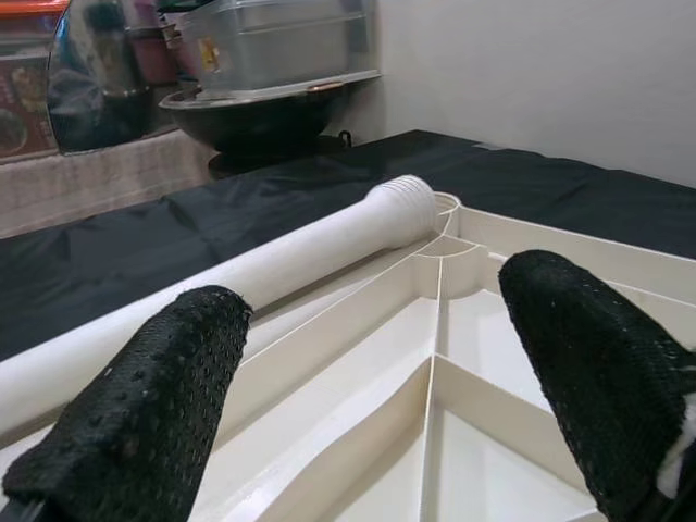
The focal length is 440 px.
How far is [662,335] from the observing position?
0.213 feet

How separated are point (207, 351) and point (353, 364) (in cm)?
17.9

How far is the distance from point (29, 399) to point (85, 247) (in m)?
0.281

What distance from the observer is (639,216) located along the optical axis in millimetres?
387

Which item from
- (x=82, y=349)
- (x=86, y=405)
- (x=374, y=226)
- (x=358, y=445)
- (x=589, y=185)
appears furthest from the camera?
(x=589, y=185)

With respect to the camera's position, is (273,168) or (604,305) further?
(273,168)

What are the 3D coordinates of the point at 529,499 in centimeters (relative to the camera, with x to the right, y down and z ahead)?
(7.1, 9.7, 17.5)

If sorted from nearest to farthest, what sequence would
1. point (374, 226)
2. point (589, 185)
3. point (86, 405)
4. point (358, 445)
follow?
point (86, 405), point (358, 445), point (374, 226), point (589, 185)

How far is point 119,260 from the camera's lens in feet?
1.332

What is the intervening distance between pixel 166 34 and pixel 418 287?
91.2 cm

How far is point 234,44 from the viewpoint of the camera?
2.191 ft

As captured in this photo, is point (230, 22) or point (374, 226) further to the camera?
point (230, 22)

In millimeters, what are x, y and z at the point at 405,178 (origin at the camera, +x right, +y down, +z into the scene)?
(38, -60, 325)

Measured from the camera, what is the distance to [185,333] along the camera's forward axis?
7.5cm

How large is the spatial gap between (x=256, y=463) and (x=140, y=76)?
0.952m

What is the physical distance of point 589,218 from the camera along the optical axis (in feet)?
1.282

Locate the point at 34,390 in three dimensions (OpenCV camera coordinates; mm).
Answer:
(-151, 62, 205)

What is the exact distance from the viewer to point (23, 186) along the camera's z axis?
81.8 cm

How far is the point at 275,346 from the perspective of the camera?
0.235 metres

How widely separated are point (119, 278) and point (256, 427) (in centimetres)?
22.9

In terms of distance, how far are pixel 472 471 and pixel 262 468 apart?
9.2cm

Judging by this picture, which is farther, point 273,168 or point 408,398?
point 273,168

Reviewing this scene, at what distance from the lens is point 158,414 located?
2.48 inches
